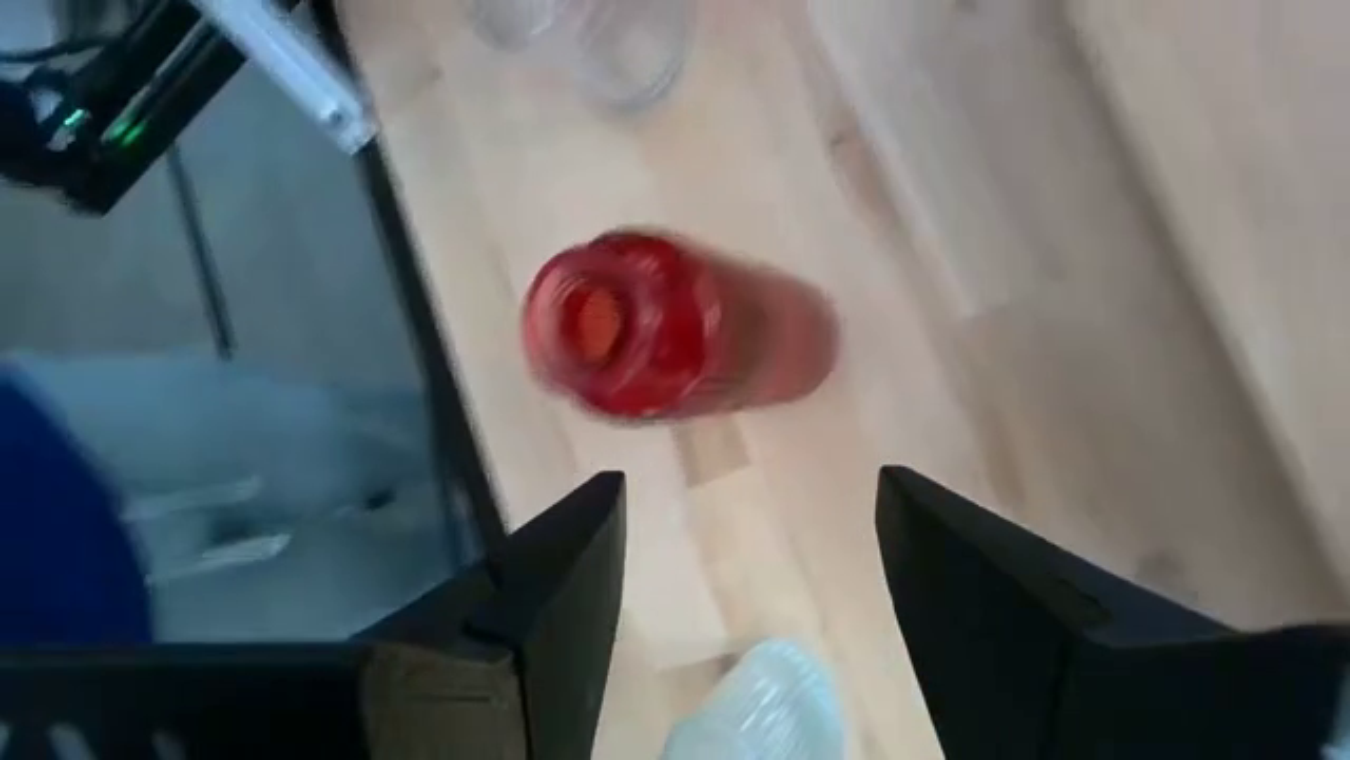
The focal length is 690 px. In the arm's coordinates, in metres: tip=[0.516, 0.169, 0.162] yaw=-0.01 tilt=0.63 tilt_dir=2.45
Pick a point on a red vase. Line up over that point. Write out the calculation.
Red vase: pixel (671, 330)
Spot straight below the gripper: (937, 440)
Error right in the image ≈ -0.035 m
Error up in the image ≈ 0.032 m
Image right, in the arm's axes = (cos(yaw), sin(yaw)) = (cos(-0.01), sin(-0.01)) = (1.000, -0.010)
Image up, in the arm's axes = (-sin(yaw), cos(yaw)) = (0.010, 1.000)
Move = error right × image right + error up × image up = -0.035 × (1.000, -0.010) + 0.032 × (0.010, 1.000) = (-0.035, 0.032) m
Goal = tip + move = (0.516, 0.169) + (-0.035, 0.032) = (0.481, 0.201) m
Length of the move = √((-0.035)² + 0.032²) = 0.047 m
Lined up to begin with (within 0.02 m)? 0.047 ≥ 0.02, so no
